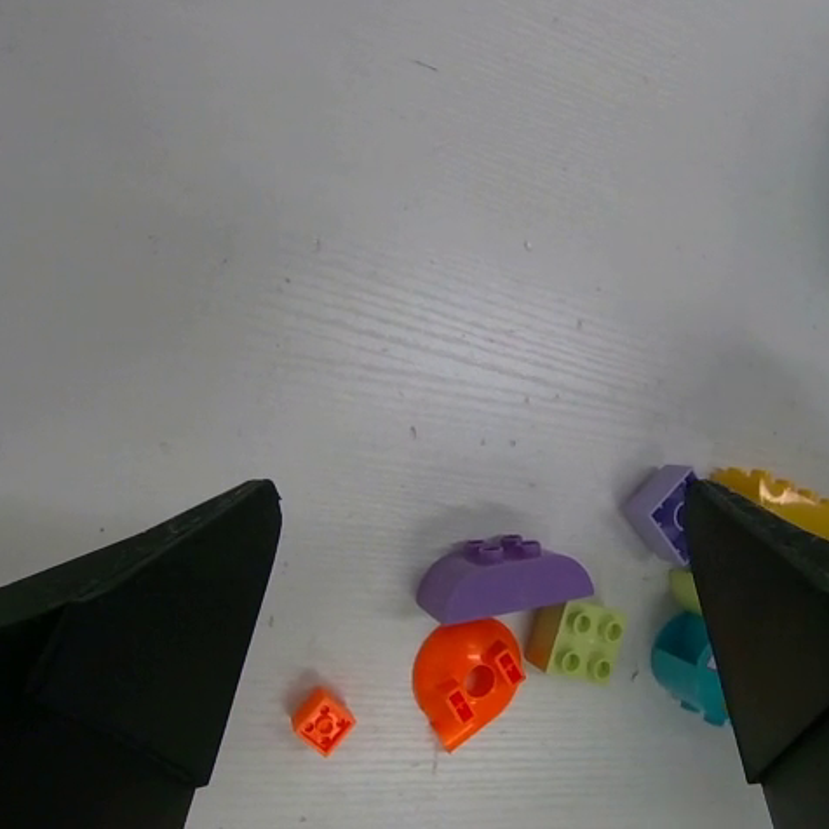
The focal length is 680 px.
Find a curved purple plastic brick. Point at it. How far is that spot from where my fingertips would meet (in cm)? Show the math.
Where the fingertips would meet: pixel (476, 495), depth: about 14.9 cm
Curved purple plastic brick: pixel (504, 575), depth: about 25.7 cm
Forward = object depth - fingertip depth = 25.7 - 14.9 = 10.8 cm
Right of the fingertips: about 0.6 cm
Down from the fingertips: about 4.2 cm
Distance = sqrt(forward^2 + right^2 + down^2) = sqrt(10.8^2 + 0.6^2 + 4.2^2) = 11.6 cm
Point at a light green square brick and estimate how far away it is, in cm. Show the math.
Pixel: (577, 636)
Opposite edges: (534, 628), (619, 650)
Size in pixels = sqrt((619 - 534)^2 + (650 - 628)^2) = 88 px
Physical size: about 3.8 cm
Depth = focal length * physical size / size in pixels = 680 * 3.8 / 88 = 29.4 cm
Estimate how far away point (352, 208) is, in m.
0.263
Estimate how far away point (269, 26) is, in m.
0.251
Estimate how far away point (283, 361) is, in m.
0.252
